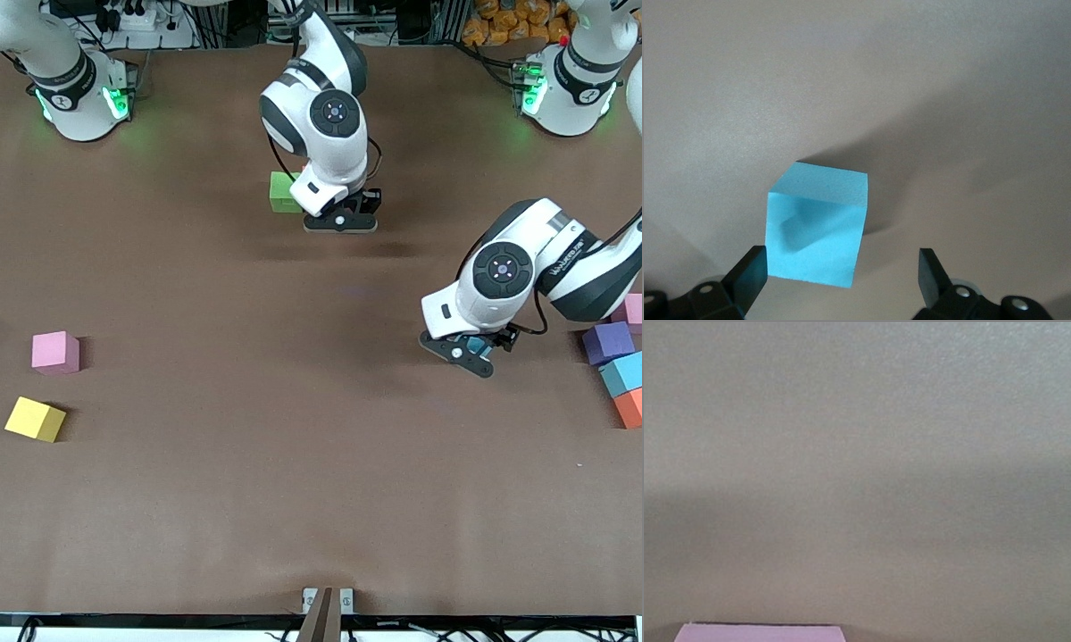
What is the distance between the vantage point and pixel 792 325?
0.177 meters

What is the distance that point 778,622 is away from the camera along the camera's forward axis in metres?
0.191

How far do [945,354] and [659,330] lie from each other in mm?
98

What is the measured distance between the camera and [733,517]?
0.183m

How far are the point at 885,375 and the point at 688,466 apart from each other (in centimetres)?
7.7

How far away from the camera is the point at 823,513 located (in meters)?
0.186

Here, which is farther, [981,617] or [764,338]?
[981,617]

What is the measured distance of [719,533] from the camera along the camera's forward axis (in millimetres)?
183

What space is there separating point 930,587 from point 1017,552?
1.33 inches

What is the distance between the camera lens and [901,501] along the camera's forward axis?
18.8cm

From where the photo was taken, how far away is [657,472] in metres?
0.178

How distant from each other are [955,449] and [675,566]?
111mm

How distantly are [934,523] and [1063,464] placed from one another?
0.160ft

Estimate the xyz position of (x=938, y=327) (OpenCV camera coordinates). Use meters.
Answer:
(0.026, -0.051, 0.179)

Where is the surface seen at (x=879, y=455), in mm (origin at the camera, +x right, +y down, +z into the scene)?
(7, -9, 184)

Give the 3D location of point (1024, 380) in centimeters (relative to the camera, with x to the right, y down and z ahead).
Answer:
(5.6, -3.4, 18.7)

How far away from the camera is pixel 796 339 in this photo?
0.178 metres

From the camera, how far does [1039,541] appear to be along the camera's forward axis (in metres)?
0.194
